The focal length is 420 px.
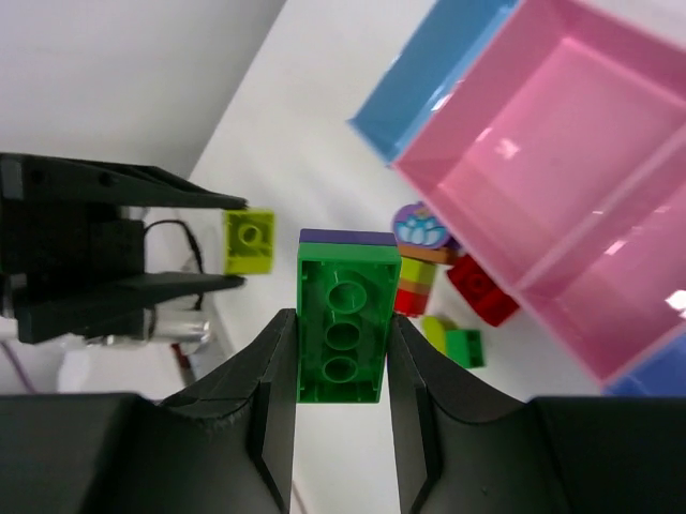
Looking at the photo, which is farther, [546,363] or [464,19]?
[464,19]

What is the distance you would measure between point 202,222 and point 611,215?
23.73 inches

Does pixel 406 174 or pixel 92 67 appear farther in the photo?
pixel 92 67

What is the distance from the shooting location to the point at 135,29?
64.5cm

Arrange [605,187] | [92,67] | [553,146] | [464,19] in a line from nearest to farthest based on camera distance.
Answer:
[605,187] < [553,146] < [464,19] < [92,67]

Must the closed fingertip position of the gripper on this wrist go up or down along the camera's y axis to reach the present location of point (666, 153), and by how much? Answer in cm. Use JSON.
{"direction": "up", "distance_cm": 8.2}

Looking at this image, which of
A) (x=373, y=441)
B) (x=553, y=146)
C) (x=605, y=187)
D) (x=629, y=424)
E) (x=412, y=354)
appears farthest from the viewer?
(x=373, y=441)

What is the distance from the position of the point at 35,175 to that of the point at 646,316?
1.220ft

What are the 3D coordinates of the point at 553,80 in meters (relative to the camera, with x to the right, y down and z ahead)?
(0.167, -0.150, 0.345)

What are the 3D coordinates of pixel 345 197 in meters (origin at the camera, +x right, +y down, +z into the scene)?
(-0.006, -0.074, 0.487)

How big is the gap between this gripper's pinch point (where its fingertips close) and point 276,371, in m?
0.060

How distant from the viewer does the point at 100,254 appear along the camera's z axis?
0.860ft

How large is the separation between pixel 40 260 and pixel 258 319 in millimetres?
347

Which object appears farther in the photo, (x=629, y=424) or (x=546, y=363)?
(x=546, y=363)

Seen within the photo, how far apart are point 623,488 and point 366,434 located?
0.420 meters

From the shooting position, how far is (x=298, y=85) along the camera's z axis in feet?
1.899

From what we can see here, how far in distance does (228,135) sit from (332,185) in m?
0.276

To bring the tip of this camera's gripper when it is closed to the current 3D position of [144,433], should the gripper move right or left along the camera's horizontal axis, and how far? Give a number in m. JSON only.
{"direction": "left", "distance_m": 0.017}

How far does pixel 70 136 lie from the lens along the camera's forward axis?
70.8cm

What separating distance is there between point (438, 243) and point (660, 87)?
0.192m

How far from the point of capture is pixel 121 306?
0.807ft

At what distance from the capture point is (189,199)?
0.254 m

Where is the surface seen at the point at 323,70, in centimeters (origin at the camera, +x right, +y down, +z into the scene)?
(-3.6, -25.1, 54.7)

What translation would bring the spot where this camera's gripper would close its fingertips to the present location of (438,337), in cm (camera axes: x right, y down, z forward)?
(7.6, 4.2, 20.3)

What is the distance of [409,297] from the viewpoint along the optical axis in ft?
1.235

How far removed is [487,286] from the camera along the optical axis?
0.322 metres

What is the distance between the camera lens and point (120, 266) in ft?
0.915
